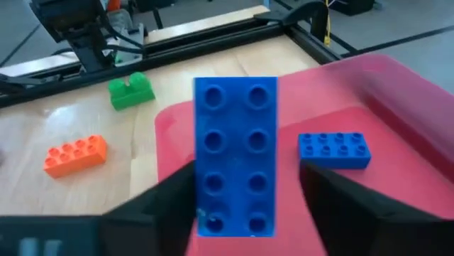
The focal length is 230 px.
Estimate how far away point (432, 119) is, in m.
0.20
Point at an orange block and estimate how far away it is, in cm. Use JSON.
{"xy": [81, 155], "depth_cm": 26.9}
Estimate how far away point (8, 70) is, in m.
0.53
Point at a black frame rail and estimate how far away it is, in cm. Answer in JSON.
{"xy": [24, 88], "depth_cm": 40.3}
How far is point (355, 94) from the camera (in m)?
0.27
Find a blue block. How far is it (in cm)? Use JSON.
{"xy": [235, 107], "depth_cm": 8.4}
